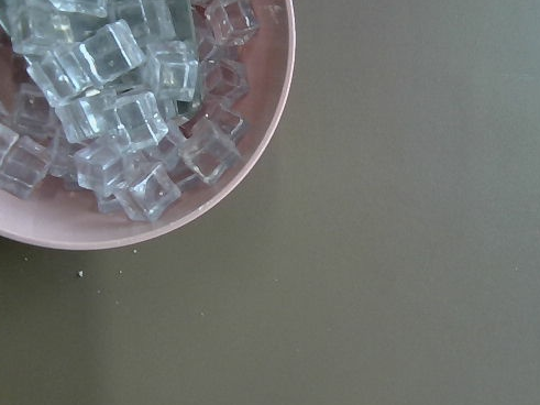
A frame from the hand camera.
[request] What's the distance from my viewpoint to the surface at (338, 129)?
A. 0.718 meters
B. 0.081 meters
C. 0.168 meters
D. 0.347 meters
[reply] D. 0.347 meters
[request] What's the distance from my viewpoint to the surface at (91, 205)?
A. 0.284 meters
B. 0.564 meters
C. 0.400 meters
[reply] A. 0.284 meters
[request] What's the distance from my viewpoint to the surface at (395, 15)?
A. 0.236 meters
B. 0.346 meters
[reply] B. 0.346 meters
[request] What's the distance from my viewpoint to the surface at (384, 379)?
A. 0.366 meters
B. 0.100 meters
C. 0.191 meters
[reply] A. 0.366 meters
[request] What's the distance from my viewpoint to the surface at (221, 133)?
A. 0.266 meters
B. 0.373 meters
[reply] A. 0.266 meters
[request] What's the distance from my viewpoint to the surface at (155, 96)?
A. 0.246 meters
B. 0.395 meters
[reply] A. 0.246 meters
